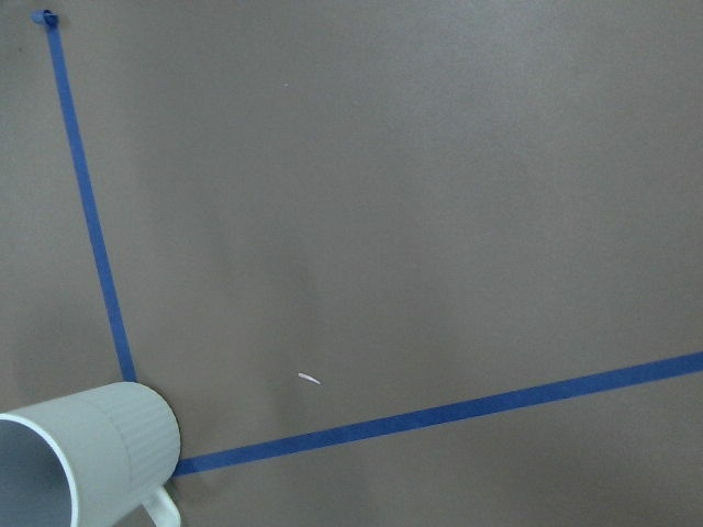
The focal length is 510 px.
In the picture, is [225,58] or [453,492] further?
[225,58]

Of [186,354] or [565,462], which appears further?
[186,354]

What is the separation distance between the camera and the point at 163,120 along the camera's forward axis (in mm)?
341

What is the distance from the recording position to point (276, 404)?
320 mm

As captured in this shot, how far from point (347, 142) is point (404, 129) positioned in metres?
0.036

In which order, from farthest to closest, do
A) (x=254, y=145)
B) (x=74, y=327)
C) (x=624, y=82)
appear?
(x=74, y=327)
(x=254, y=145)
(x=624, y=82)

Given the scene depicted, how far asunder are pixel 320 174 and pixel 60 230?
191 mm

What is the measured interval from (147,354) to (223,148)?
0.146 meters

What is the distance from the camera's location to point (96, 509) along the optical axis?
0.822ft

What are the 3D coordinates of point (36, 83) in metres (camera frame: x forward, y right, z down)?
(0.362, -0.226, -0.128)

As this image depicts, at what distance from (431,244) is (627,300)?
111 mm

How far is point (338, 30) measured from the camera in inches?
12.43

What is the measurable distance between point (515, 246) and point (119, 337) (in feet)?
0.868

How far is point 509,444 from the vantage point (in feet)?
0.952

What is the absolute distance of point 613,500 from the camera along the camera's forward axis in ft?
0.913

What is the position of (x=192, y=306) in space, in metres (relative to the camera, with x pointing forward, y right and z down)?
(0.334, -0.105, 0.030)

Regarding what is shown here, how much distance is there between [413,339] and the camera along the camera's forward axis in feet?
0.993

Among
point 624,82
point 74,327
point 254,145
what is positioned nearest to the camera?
point 624,82

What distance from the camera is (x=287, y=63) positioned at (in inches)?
12.70

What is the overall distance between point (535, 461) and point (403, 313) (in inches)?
4.38

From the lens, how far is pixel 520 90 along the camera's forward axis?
0.292 m

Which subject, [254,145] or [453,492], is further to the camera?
[254,145]

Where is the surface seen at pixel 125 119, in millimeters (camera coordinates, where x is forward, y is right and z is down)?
(346, -155, -98)
